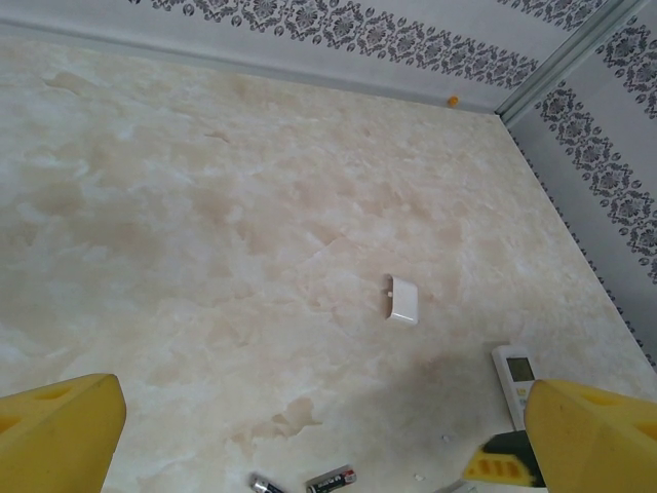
Say the depth of point [384, 77].
(A) 0.48 metres (B) 0.34 metres (C) 0.68 metres
(C) 0.68 metres
From where this photo was taken, how far away is point [183, 57]?
(A) 1.14 metres (B) 0.76 metres (C) 0.34 metres (D) 0.51 metres
(D) 0.51 metres
How far into the scene is point [66, 400], counting from the camera?
(A) 0.19 metres (B) 0.08 metres (C) 0.12 metres
(B) 0.08 metres
please estimate depth for the small white cover at [402, 300]
(A) 0.11 metres (B) 0.45 metres (C) 0.23 metres
(B) 0.45 metres
distance camera point [264, 368]
(A) 1.51 metres (B) 0.35 metres (C) 0.57 metres (D) 0.93 metres
(B) 0.35 metres
how far is it the small white cover at [402, 300] to point [407, 477]
(A) 0.28 metres (B) 0.18 metres (C) 0.43 metres (D) 0.68 metres
(B) 0.18 metres
